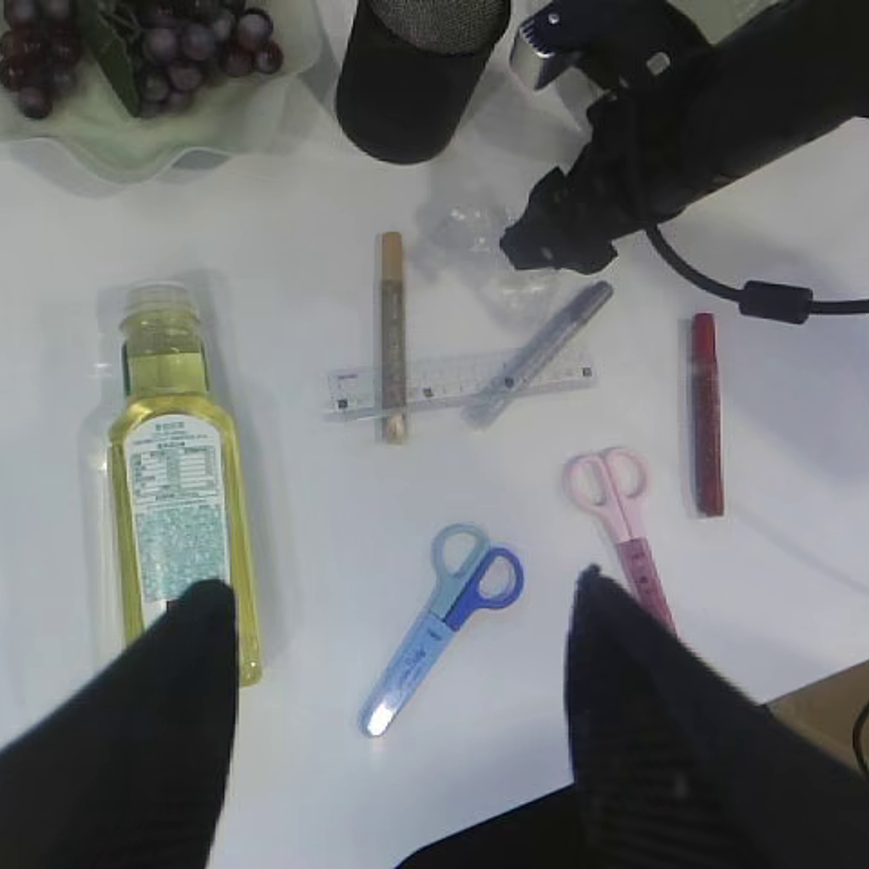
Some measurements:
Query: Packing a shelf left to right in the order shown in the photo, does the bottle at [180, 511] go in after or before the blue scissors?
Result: before
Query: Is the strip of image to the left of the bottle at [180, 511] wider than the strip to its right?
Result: no
